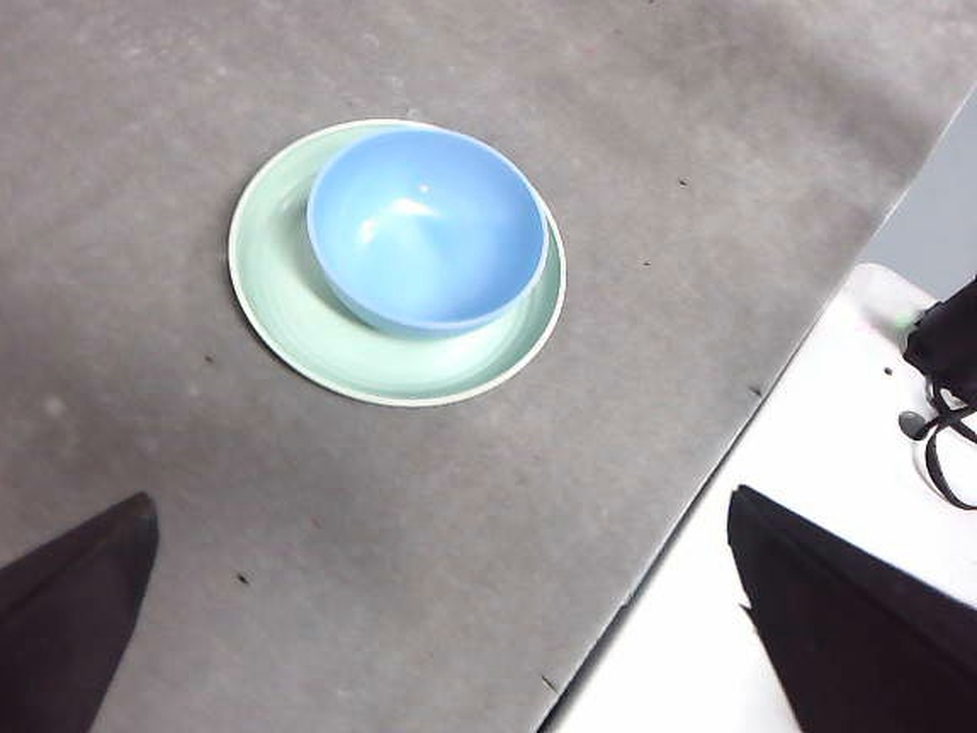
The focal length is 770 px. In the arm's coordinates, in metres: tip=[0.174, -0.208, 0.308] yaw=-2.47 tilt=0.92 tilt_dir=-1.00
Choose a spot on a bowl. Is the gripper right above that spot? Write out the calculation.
Bowl: pixel (429, 227)
Where the gripper would land: (374, 707)
Error right in the image ≈ 0.022 m
Error up in the image ≈ 0.269 m
Image right, in the arm's axes = (cos(yaw), sin(yaw)) = (cos(-2.47), sin(-2.47)) = (-0.783, -0.622)
Image up, in the arm's axes = (-sin(yaw), cos(yaw)) = (0.622, -0.783)
Move = error right * image right + error up * image up = 0.022 * (-0.783, -0.622) + 0.269 * (0.622, -0.783) = (0.150, -0.224) m
New position = tip + move = (0.174, -0.208) + (0.150, -0.224) = (0.324, -0.432) m
Distance to move = sqrt(0.150^2 + (-0.224)^2) = 0.270 m
Lined up (within 0.02 m)? 0.270 >= 0.02, so no
